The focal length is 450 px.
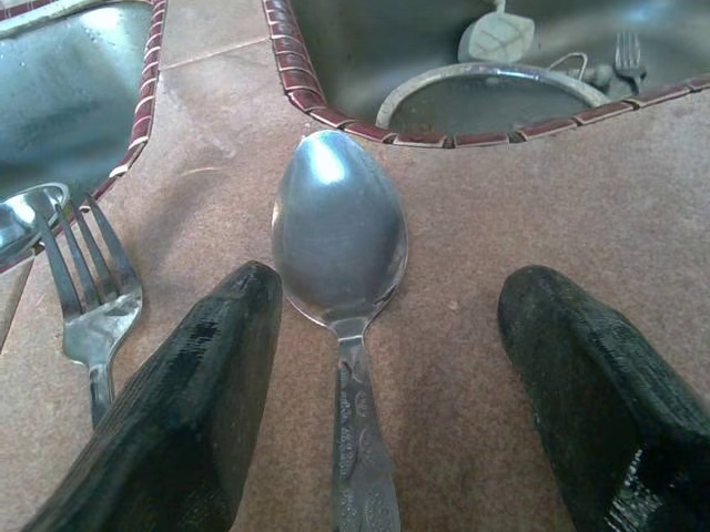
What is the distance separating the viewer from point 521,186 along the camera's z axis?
12.9cm

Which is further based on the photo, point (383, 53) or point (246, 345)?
point (383, 53)

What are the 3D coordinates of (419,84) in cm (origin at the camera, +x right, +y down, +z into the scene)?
(5.2, -13.9, 35.0)

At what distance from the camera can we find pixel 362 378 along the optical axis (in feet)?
0.33

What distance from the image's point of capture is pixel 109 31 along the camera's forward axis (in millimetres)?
364

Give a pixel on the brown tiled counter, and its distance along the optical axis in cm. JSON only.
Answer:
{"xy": [500, 221], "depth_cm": 12.2}

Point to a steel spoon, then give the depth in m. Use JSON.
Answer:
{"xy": [340, 233], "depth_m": 0.111}

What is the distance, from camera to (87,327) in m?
0.12

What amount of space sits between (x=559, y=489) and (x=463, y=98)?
13.46 inches

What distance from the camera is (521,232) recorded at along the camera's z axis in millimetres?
119

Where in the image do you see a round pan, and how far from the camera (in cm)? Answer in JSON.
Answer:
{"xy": [489, 94], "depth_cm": 37.0}

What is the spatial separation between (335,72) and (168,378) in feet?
1.32

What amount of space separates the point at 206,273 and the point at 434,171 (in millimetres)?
76

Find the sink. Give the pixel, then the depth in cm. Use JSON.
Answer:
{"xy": [367, 44], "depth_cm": 41.3}

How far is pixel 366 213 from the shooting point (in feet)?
0.36

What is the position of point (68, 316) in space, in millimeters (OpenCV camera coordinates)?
(-82, 16, 128)

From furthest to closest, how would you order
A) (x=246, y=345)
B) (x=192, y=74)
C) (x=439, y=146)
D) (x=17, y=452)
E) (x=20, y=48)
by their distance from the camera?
(x=20, y=48), (x=192, y=74), (x=439, y=146), (x=17, y=452), (x=246, y=345)

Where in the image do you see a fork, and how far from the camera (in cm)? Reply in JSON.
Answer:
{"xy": [82, 278], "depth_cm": 13.7}

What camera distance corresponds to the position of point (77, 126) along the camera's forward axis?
417 millimetres

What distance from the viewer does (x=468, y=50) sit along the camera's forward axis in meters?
0.41

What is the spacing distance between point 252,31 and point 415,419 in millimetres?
225

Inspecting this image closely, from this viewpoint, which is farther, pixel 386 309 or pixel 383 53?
pixel 383 53
